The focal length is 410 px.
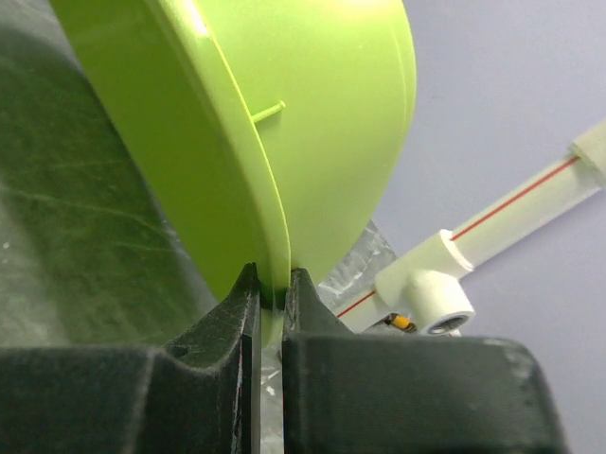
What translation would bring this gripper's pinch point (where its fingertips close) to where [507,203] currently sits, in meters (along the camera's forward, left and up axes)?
(0.103, -0.133, 0.032)

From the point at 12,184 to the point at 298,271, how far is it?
9.20 inches

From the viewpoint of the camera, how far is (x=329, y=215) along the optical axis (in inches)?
5.24

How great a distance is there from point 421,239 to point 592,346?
29.0cm

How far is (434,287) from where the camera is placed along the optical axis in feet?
0.874

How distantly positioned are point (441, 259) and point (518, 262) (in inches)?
17.89

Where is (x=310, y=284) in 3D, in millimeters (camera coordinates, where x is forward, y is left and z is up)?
(121, -2, -17)

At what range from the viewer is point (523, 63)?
24.52 inches

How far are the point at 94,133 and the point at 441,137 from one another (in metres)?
0.533

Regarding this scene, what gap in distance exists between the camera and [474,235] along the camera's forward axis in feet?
0.862

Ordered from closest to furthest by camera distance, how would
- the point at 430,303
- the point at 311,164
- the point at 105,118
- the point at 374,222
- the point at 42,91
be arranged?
the point at 311,164 → the point at 430,303 → the point at 42,91 → the point at 105,118 → the point at 374,222

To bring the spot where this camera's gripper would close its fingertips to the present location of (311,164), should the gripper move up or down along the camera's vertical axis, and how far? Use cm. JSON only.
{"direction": "up", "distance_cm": 3.6}

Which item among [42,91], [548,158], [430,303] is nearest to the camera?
[430,303]

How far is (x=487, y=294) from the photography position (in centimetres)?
67.1

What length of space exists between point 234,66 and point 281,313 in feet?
0.229

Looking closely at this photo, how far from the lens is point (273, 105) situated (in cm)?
10.3

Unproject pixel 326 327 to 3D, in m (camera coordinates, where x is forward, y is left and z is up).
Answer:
(0.088, -0.005, -0.022)

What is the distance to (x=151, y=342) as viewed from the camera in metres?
0.272

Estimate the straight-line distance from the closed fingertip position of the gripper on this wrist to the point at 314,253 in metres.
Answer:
0.018

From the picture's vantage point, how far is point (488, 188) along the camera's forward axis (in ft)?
2.155

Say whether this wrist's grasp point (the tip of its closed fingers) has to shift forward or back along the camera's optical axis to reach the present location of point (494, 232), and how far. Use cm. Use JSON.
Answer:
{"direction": "forward", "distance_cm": 10.8}

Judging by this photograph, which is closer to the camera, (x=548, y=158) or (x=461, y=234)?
(x=461, y=234)

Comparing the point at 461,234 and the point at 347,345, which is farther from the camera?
the point at 461,234

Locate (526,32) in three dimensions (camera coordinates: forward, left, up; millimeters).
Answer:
(617, -338, 293)

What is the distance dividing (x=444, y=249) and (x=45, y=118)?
0.316m

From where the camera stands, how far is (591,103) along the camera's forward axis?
588mm
